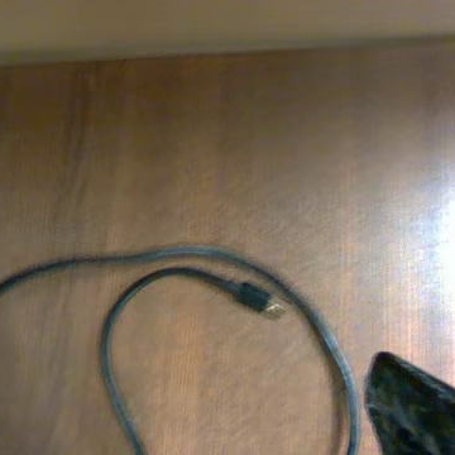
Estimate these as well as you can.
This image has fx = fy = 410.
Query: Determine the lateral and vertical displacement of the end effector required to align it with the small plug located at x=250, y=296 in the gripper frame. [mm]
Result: right 50 mm, down 85 mm
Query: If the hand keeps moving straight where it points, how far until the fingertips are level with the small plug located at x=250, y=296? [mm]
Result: 158 mm
